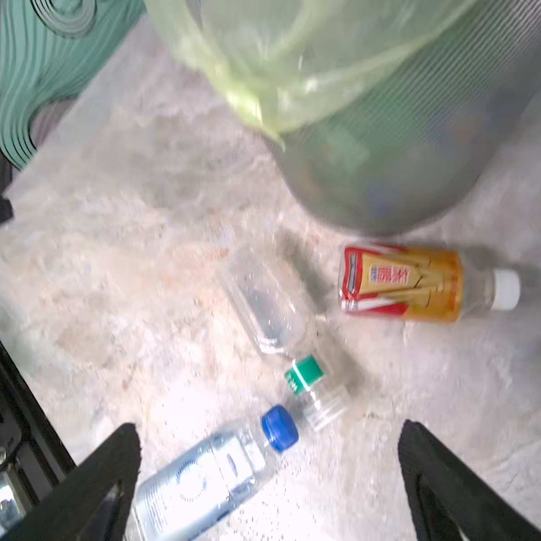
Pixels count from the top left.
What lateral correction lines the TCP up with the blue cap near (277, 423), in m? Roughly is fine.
Should be 0.01 m to the right.
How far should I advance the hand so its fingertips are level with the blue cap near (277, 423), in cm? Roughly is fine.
Around 11 cm to go.
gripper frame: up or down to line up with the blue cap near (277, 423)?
Move the gripper down.
